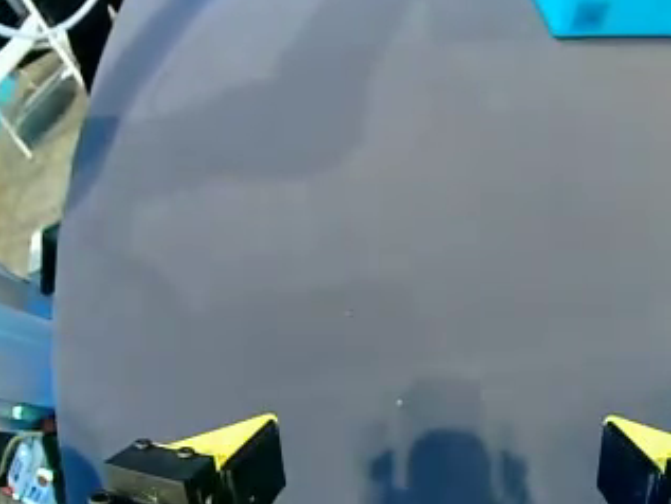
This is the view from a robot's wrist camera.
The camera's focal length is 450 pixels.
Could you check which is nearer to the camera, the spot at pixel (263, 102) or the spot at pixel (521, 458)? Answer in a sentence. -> Between the spot at pixel (263, 102) and the spot at pixel (521, 458), the lens is nearest to the spot at pixel (521, 458).
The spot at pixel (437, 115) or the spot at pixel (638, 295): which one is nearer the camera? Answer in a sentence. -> Measured from the camera, the closer of the spot at pixel (437, 115) and the spot at pixel (638, 295) is the spot at pixel (638, 295).
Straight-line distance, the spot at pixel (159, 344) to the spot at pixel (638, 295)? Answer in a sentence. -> The distance separating the spot at pixel (159, 344) and the spot at pixel (638, 295) is roughly 455 mm.
